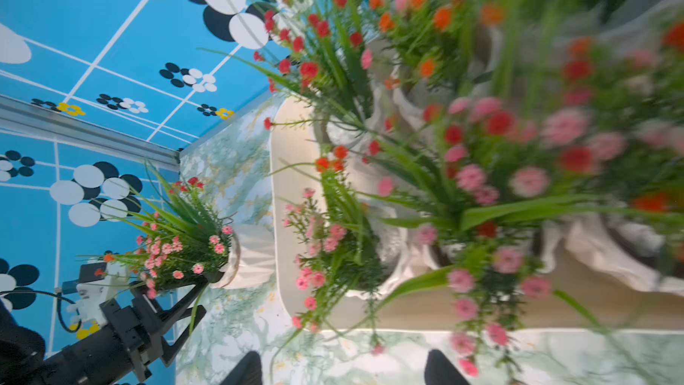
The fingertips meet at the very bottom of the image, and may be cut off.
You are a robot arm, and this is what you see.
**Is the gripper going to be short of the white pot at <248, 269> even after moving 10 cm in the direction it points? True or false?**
True

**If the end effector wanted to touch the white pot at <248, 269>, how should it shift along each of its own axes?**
The gripper should go 0.126 m to the left, 0.126 m down and 0.225 m forward.

